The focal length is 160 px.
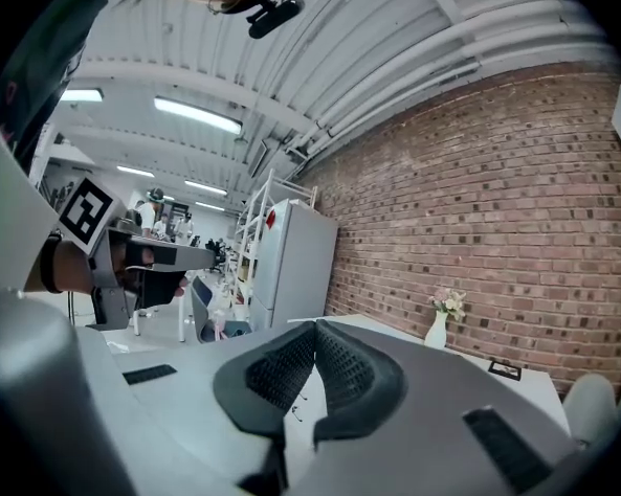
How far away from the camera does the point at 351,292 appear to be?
1.314m

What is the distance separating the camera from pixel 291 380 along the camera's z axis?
8.3 centimetres

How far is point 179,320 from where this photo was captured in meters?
1.359

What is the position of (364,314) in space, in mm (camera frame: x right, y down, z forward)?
(418, 520, 1151)

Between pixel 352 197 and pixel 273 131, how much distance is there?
178.3 centimetres

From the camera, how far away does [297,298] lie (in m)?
1.305

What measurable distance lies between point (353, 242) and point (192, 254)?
1.340m

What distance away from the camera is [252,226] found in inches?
87.29

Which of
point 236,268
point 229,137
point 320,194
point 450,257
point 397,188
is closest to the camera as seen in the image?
point 450,257

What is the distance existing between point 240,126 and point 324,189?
1.374m

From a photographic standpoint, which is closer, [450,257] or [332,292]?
[450,257]

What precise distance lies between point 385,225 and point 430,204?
0.365 metres

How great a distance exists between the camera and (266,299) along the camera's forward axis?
3.999ft

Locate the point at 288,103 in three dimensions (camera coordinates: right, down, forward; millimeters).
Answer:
(-301, -1858, 1588)

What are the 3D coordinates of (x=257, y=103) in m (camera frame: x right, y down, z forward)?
(-0.676, -1.769, 1.474)

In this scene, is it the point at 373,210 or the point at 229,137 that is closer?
the point at 373,210

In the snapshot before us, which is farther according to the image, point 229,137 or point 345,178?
point 229,137

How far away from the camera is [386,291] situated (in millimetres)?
1039

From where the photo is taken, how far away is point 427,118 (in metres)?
0.880

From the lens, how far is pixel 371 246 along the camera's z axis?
48.40 inches

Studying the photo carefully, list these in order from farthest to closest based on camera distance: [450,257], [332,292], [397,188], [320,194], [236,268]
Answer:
1. [236,268]
2. [320,194]
3. [332,292]
4. [397,188]
5. [450,257]

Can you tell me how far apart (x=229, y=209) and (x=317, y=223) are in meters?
4.260

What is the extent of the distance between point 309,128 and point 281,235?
1.659m
